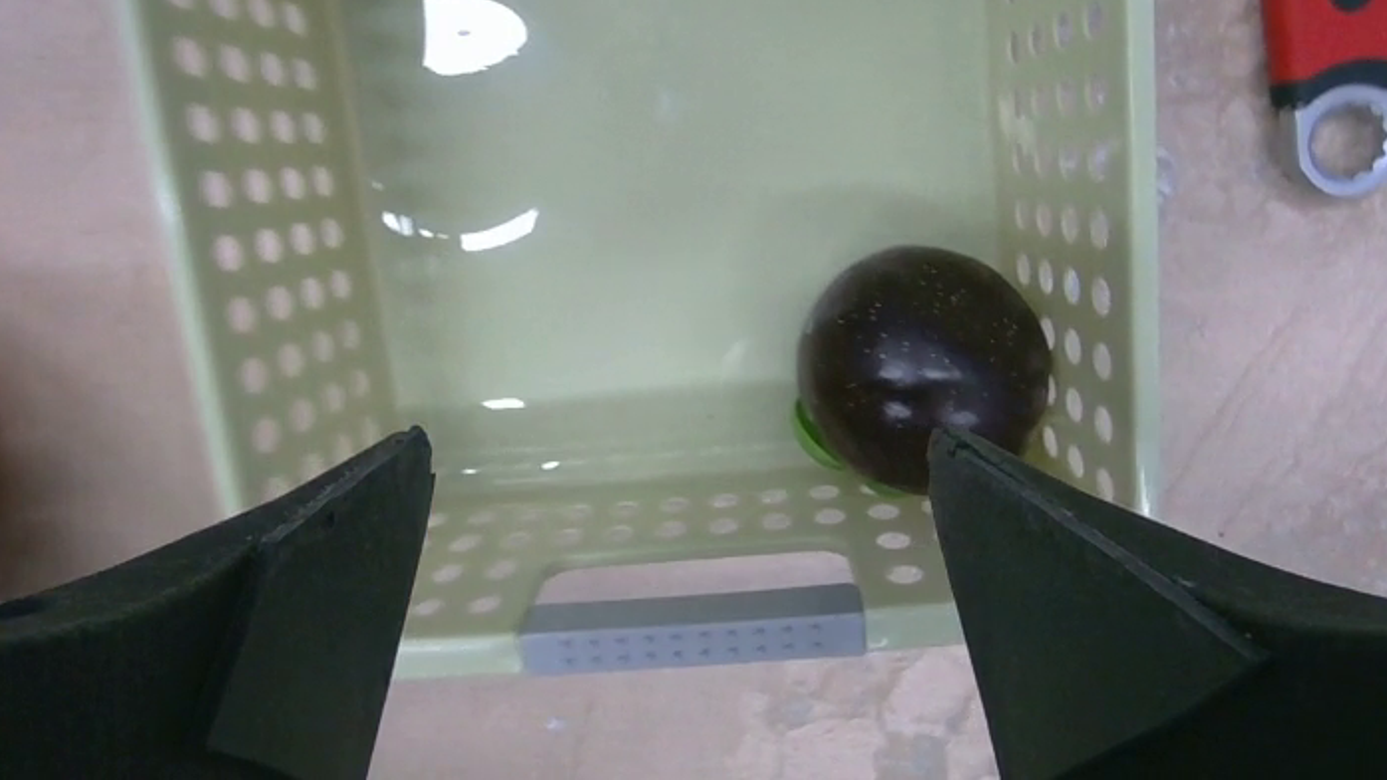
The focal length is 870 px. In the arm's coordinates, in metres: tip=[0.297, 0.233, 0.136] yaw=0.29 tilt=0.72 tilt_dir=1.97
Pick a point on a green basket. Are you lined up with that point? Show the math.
Green basket: pixel (578, 74)
Spot straight below the gripper: (718, 363)
Gap right in the image: about -0.042 m
Gap up in the image: about 0.087 m
Image right, in the arm's axes = (cos(yaw), sin(yaw)) = (cos(0.29), sin(0.29)) = (0.958, 0.286)
Image up, in the arm's axes = (-sin(yaw), cos(yaw)) = (-0.286, 0.958)
Move = gap right * image right + gap up * image up = -0.042 * (0.958, 0.286) + 0.087 * (-0.286, 0.958) = (-0.065, 0.071) m
Target = tip + move = (0.297, 0.233) + (-0.065, 0.071) = (0.232, 0.304) m
Length of the move = sqrt((-0.065)^2 + 0.071^2) = 0.096 m
Lined up (within 0.02 m)? 0.096 >= 0.02, so no
